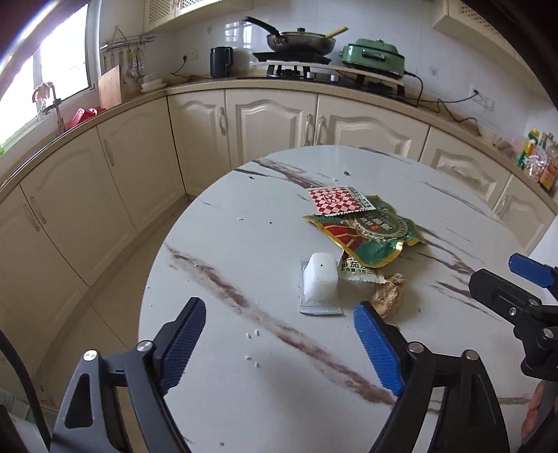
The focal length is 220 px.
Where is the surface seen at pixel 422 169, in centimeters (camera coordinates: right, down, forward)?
(24.8, -13.0, 30.5)

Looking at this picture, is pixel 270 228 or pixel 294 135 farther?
pixel 294 135

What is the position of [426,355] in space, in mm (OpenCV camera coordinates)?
(55, 42, 60)

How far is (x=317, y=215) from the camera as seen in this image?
0.621 feet

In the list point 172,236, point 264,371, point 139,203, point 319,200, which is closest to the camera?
point 264,371

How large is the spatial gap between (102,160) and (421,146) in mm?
1266

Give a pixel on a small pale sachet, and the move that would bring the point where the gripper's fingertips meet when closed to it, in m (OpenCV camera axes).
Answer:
(359,272), offset (0.056, -0.015, 0.014)

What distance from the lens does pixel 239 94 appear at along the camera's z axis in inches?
28.28

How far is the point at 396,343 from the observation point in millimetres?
71

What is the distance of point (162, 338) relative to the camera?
0.231 feet

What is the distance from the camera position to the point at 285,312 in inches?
5.00

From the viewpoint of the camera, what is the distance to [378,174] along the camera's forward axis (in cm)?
26.6

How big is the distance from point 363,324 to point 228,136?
98.1 cm

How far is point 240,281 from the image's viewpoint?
14.1 centimetres

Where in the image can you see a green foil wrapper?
(373, 233)

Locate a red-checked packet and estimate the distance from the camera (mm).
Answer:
(337, 200), 198 mm

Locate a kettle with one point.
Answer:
(220,62)

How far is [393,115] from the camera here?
21.81 inches

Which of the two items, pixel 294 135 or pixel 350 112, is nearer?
pixel 350 112

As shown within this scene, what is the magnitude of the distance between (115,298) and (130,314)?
147 millimetres

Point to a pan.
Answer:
(300,40)

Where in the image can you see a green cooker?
(373, 56)

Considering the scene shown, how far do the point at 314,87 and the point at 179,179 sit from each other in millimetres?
947
